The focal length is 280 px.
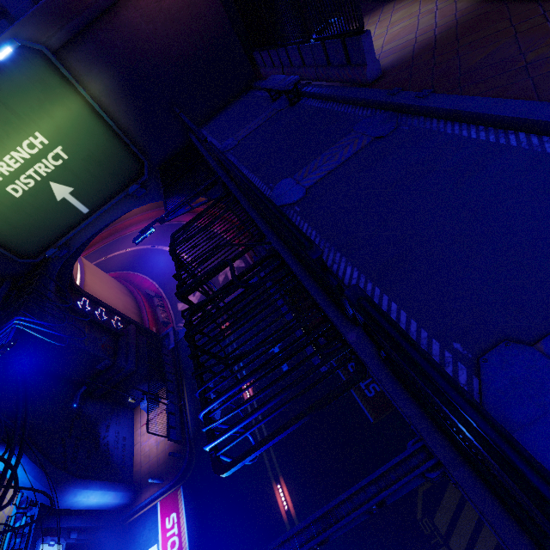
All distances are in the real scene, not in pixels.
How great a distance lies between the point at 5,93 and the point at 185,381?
19147 millimetres

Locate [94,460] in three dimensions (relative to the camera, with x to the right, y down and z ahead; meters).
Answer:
(-11.16, 11.43, 16.97)

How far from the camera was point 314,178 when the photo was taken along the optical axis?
5.60 m

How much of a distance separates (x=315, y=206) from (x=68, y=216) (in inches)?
510

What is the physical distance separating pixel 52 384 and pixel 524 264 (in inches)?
932

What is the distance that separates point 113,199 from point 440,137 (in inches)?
527

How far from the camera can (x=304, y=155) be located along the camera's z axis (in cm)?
646

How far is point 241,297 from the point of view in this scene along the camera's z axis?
4797mm

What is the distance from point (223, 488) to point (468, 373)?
58.3ft

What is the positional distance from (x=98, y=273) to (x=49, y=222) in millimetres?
16768

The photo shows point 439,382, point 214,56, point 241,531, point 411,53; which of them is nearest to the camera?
point 439,382

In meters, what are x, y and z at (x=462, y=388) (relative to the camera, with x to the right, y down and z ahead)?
(0.88, 0.54, 1.29)

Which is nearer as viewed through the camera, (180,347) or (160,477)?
(160,477)

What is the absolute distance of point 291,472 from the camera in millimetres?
14375

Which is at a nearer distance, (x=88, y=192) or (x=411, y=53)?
(x=411, y=53)

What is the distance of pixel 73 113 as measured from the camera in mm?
10836

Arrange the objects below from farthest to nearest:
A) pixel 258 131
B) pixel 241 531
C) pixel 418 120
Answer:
pixel 241 531, pixel 258 131, pixel 418 120

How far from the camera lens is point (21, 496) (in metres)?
14.5

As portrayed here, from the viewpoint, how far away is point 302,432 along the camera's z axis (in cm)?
1529

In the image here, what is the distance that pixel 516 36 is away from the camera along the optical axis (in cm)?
506

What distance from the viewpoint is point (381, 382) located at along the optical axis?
2631 millimetres

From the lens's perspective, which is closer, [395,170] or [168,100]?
[395,170]

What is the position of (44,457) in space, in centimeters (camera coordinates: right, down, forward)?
(-1220, 965, 1454)
